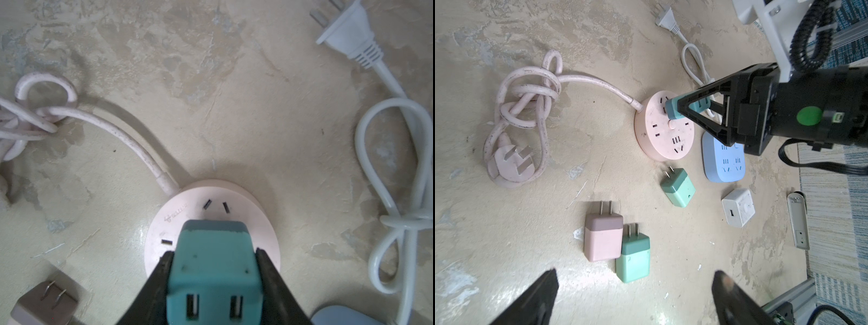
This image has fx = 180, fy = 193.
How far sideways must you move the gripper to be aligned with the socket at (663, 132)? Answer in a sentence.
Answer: With respect to the gripper tips, the lateral displacement of the socket at (663, 132) is 4.3 centimeters right.
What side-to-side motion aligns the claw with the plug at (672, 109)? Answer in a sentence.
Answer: The side offset from the fingertips to the plug at (672, 109) works out to 5.4 centimeters right.
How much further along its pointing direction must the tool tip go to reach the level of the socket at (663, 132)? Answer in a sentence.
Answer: Measured along the approach axis, the fingertips are short of the socket at (663, 132) by 19.1 centimeters.
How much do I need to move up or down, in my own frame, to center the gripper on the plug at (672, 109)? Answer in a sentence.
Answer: In the gripper's frame, the plug at (672, 109) sits relative to its pointing line, up or down, at 3.1 centimeters up.
